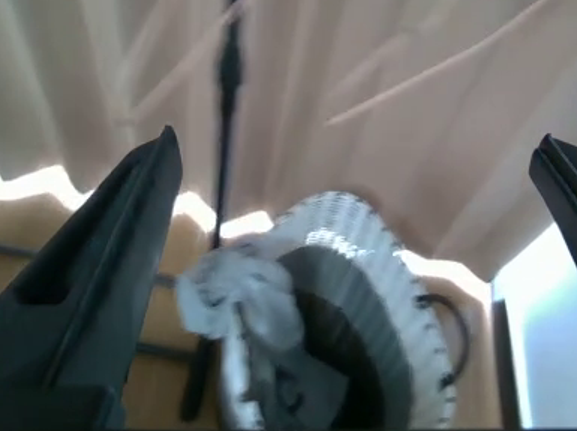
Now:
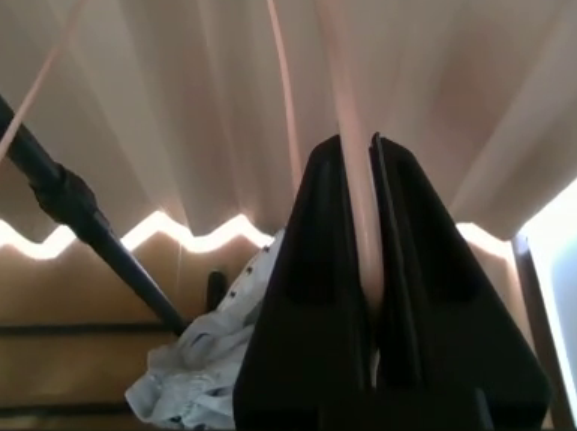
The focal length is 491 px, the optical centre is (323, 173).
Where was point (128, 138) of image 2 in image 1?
[196, 107]
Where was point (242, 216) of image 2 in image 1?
[262, 213]
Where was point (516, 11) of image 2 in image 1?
[522, 66]
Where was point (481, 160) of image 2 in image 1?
[475, 200]
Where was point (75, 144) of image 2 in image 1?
[156, 100]
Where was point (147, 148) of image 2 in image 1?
[207, 122]
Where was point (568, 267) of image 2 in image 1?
[537, 310]
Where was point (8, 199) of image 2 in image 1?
[77, 141]
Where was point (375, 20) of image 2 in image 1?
[416, 49]
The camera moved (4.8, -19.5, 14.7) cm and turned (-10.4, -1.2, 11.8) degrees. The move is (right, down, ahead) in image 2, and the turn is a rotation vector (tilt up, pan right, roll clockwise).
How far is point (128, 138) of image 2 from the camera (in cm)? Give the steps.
Same point in image 1: (196, 107)
Lens distortion: small
Without the rotation = (196, 107) rotated by (10.4, 1.2, -11.8) degrees = (182, 42)
Parallax in y = 42 - 138 = -96 px
Pixels from centre = 42 - 173 = -131 px
Depth = (focal length * move down - pixels from centre * move ahead) / parallax = (491 * (-19.5) - (-131) * 14.7) / (-96) = (-9574.5 - (-1925.7)) / (-96) = -7648.8 / (-96) = 79.7 cm
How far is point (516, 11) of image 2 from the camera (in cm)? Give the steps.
Same point in image 1: (522, 66)
Lens distortion: small
Without the rotation = (522, 66) rotated by (10.4, 1.2, -11.8) degrees = (510, -77)
Parallax in y = -77 - 11 = -88 px
Pixels from centre = -77 - 173 = -250 px
Depth = (focal length * move down - pixels from centre * move ahead) / parallax = (491 * (-19.5) - (-250) * 14.7) / (-88) = (-9574.5 - (-3675)) / (-88) = -5899.5 / (-88) = 67.0 cm
